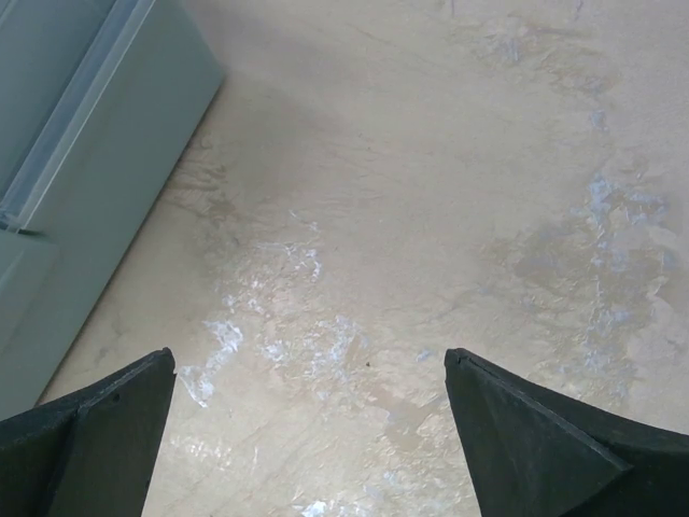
The distance from the camera to the spot at (438, 268) comes out to 29.5cm.
The camera sees the spot at (102, 247) at a depth of 30.4cm.
The spot at (440, 358) is at a depth of 28.6cm.
The spot at (135, 124) and the spot at (571, 37) are 27.7cm apart.
The range offset of the spot at (167, 242) beyond the spot at (135, 124) is 6.1cm.
The image puts the spot at (571, 37) at a depth of 30.3cm.
